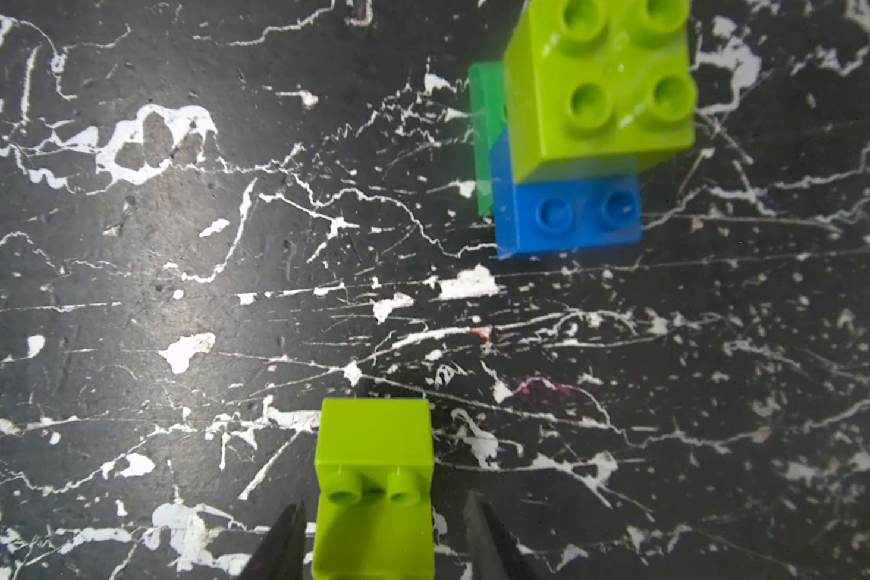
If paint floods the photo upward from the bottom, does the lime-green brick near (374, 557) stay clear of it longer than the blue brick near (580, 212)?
No
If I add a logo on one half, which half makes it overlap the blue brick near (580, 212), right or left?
Right
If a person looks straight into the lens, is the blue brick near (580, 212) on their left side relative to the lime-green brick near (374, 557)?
Yes
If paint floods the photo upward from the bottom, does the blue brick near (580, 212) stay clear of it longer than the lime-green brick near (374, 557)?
Yes
